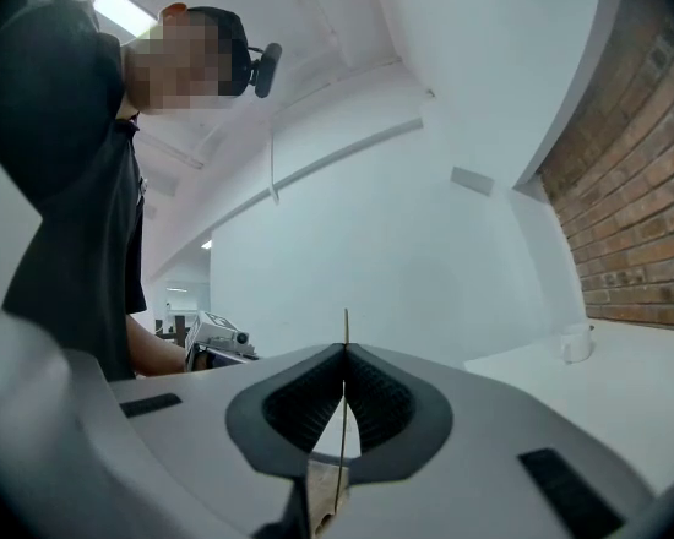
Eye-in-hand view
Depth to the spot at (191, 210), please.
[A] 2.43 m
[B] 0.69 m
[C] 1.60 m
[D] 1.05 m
A
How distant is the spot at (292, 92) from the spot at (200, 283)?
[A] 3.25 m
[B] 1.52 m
A
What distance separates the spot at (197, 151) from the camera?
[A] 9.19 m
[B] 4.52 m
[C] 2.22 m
C
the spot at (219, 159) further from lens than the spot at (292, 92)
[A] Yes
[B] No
A
